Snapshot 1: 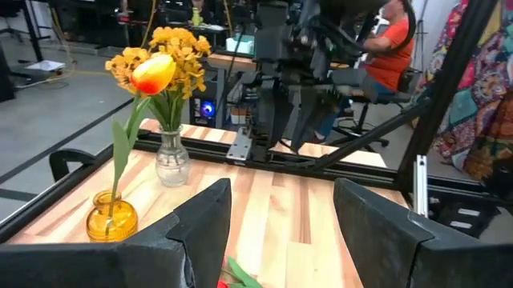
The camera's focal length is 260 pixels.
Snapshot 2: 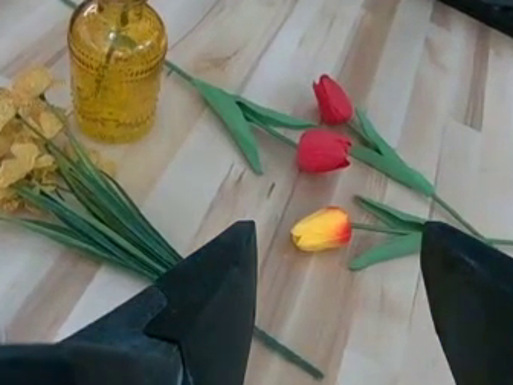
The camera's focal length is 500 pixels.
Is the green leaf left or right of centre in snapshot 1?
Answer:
Left.
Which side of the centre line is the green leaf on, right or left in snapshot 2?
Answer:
Right.
